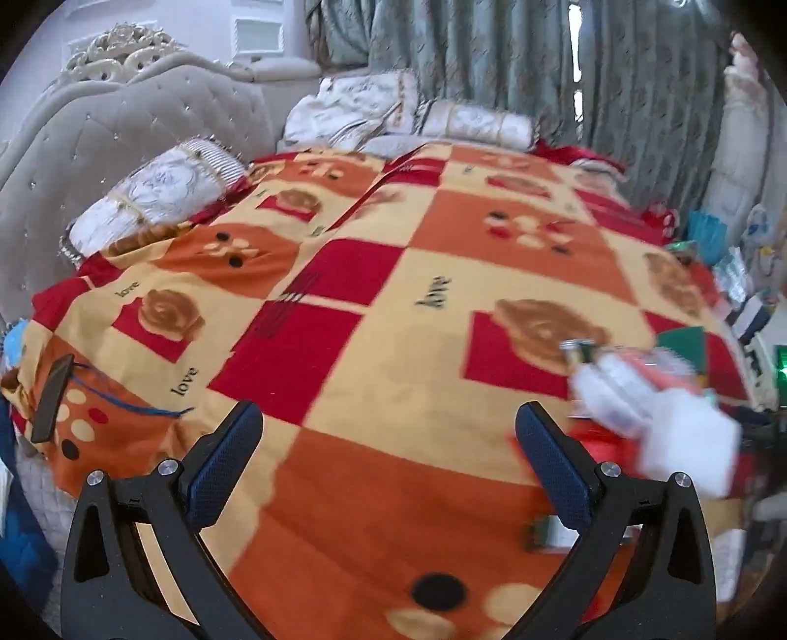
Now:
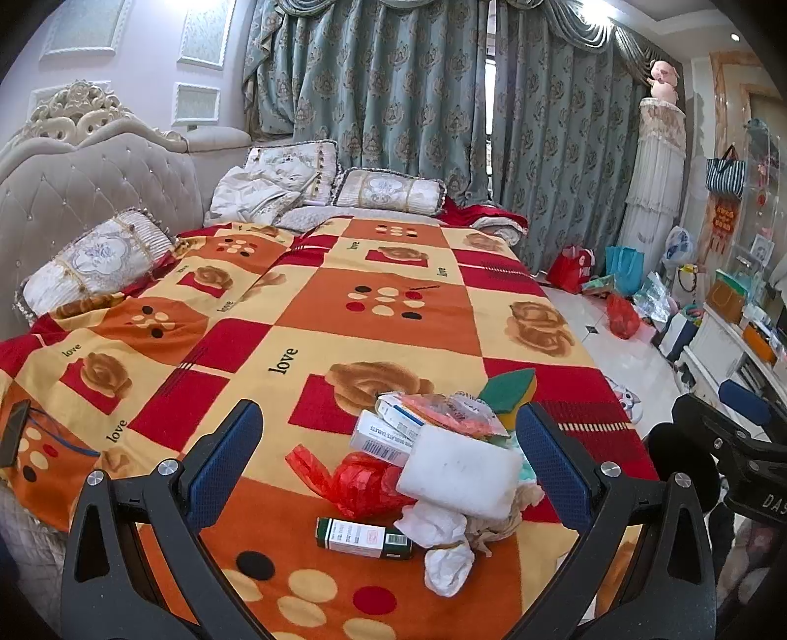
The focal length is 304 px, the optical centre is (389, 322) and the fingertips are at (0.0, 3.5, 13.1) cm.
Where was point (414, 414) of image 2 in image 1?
[635, 370]
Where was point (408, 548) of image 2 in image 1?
[630, 540]
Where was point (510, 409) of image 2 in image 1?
[703, 371]
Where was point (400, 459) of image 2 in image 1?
[634, 430]
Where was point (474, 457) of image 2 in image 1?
[714, 425]
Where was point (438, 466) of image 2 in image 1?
[687, 438]
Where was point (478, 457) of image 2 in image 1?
[717, 424]
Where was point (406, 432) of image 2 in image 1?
[636, 394]
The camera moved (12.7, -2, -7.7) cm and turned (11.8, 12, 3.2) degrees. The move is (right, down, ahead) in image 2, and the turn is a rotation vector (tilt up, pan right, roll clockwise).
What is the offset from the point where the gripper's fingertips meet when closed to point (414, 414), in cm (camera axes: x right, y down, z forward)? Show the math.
Same point in image 1: (635, 370)
Lens distortion: too large to triangulate
Depth ≈ 27.0 cm
Right of the camera ≈ 2.3 cm
Down from the camera ≈ 8.5 cm
Offset = (right, down, depth) - fingertips = (2.3, 8.5, 27.0) - (0.0, 3.5, 13.1) = (2.3, 5.0, 13.9) cm
Would the fingertips close on that exact spot? no
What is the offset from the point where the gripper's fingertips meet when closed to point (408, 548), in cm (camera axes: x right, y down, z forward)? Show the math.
Same point in image 1: (630, 540)
Lens distortion: too large to triangulate
Depth ≈ 18.8 cm
Right of the camera ≈ 1.5 cm
Down from the camera ≈ 17.5 cm
Offset = (right, down, depth) - fingertips = (1.5, 17.5, 18.8) - (0.0, 3.5, 13.1) = (1.5, 14.0, 5.7) cm
Would the fingertips close on that exact spot? no
